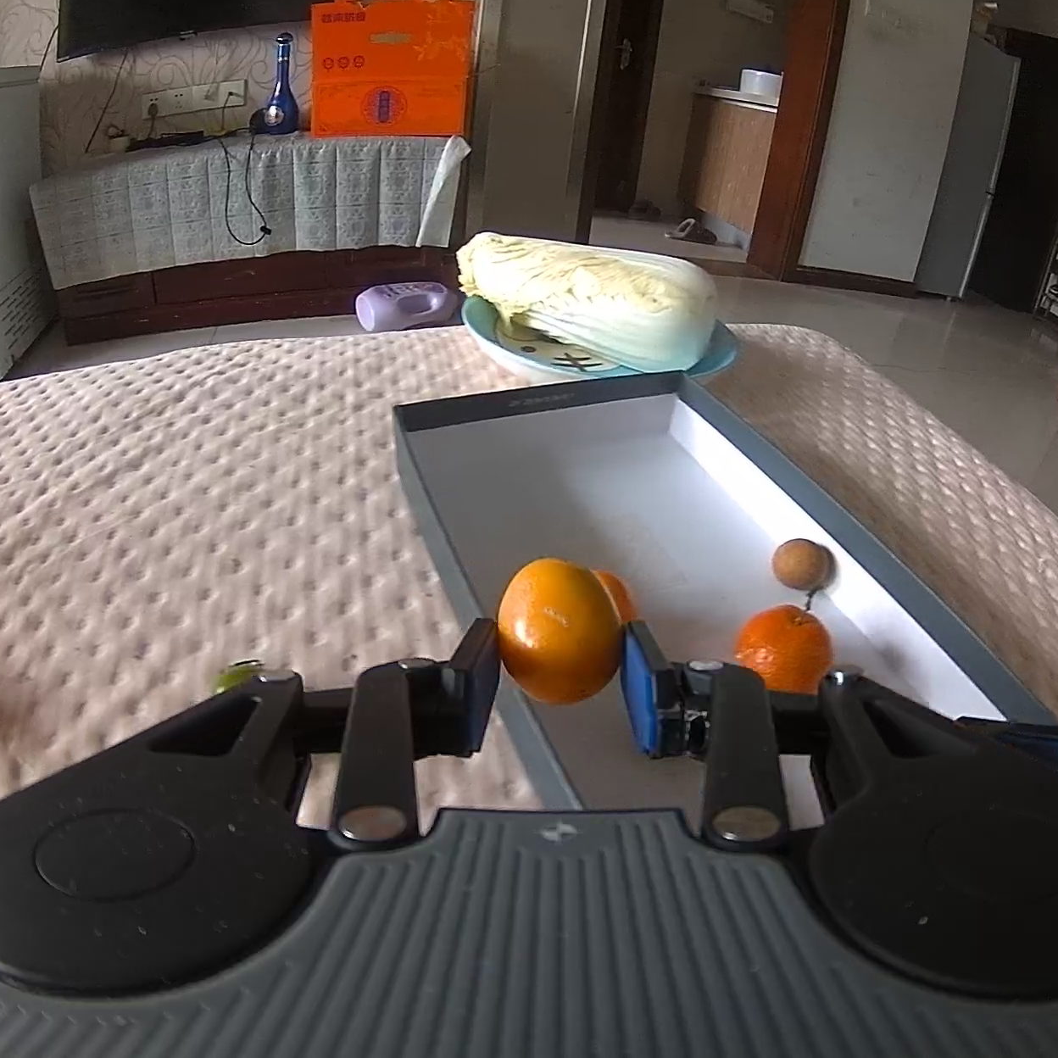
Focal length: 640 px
In actual dimensions, is the cabbage or the brown round fruit at <803, 565> shorter in length?
[A] the brown round fruit
[B] the cabbage
[A]
Which side of the image would the tangerine move toward on its way to the cabbage, the left or the right?
[A] right
[B] left
[B]
Going by the image alone, is the cabbage on the right or the left of the brown round fruit at <803, 565>?
[A] right
[B] left
[B]
The blue plate at <725, 351> stays where it is. Does the brown round fruit at <803, 565> need to move up or down in the image to get there?
[A] up
[B] down
[A]
From the blue plate at <725, 351> to the cabbage at <589, 296>: what is the 3D move in camera-relative left/right, up/down and forward/back?
[A] right: 10 centimeters, up: 3 centimeters, back: 2 centimeters
[B] right: 10 centimeters, down: 3 centimeters, back: 2 centimeters
[C] left: 10 centimeters, up: 3 centimeters, back: 2 centimeters
[D] left: 10 centimeters, down: 3 centimeters, back: 2 centimeters
[C]
The tangerine stays put while the cabbage is moved to it. Is that move closer to the camera or farther from the camera?
[A] closer
[B] farther
[A]
Moving the brown round fruit at <803, 565> so it sits at the cabbage: farther from the camera, or closer to the camera?
[A] farther
[B] closer
[A]
Which vertical direction in the frame gets the blue plate at <725, 351> over to the tangerine?
[A] down
[B] up
[A]
